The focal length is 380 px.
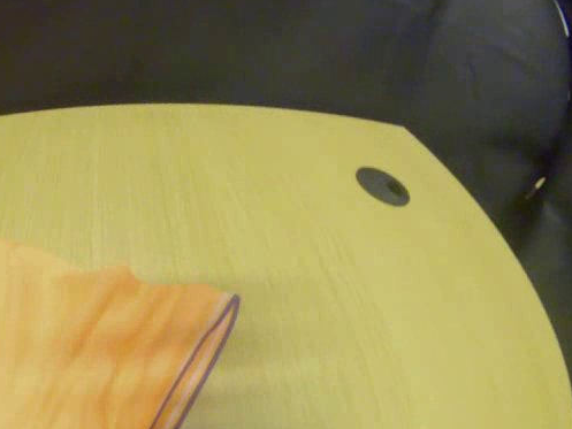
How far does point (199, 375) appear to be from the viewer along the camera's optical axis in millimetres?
151

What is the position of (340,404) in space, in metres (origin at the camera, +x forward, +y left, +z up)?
(0.166, -0.036, -0.103)

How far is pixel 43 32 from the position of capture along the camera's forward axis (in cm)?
26.3

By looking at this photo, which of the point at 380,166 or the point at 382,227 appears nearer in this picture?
the point at 382,227

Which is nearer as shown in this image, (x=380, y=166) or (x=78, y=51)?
(x=78, y=51)

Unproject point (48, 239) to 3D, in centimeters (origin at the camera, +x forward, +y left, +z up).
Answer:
(19.1, 14.3, -1.4)

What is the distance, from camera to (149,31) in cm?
31.3

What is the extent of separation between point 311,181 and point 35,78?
291mm

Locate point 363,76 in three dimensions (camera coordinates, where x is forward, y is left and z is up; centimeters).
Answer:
(43.7, -11.3, 19.6)

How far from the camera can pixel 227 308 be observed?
18.6 centimetres

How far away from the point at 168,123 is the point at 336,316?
0.256 metres

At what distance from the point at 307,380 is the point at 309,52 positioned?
37.5cm

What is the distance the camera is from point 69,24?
27.0cm

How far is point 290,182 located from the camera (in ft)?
1.015

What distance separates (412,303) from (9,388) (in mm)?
248

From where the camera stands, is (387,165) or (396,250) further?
(387,165)

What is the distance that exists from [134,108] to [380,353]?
0.340 meters

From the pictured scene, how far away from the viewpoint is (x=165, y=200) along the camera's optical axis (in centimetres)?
24.9

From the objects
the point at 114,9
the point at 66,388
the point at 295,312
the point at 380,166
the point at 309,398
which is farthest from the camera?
the point at 380,166

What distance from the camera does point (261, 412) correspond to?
5.88 inches

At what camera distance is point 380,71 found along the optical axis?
1.437 ft

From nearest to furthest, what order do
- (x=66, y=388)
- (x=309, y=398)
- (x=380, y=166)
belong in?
1. (x=66, y=388)
2. (x=309, y=398)
3. (x=380, y=166)

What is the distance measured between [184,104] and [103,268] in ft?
0.876
